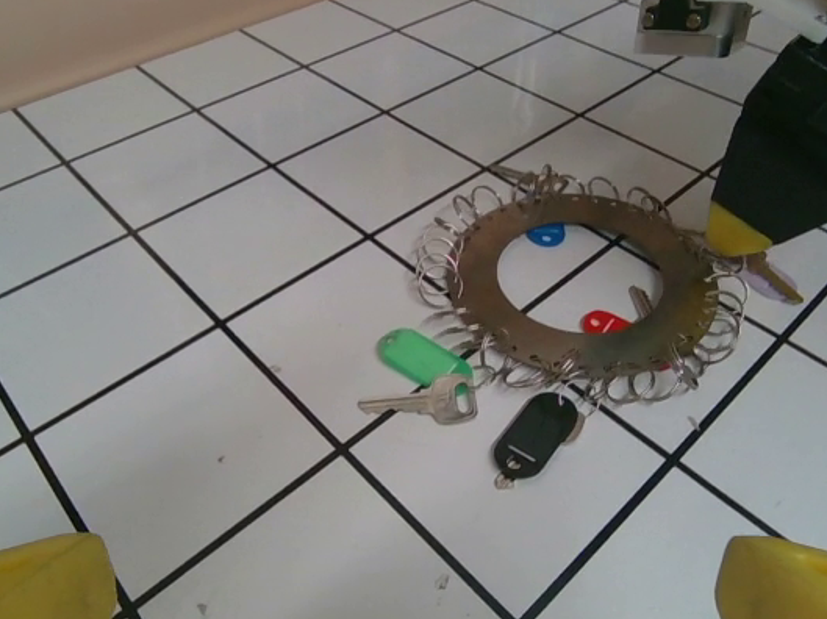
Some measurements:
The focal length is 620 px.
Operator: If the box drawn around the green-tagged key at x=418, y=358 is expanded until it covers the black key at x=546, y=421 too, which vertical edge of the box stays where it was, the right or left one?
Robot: left
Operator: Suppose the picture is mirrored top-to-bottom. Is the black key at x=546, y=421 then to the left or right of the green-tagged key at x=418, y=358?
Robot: right
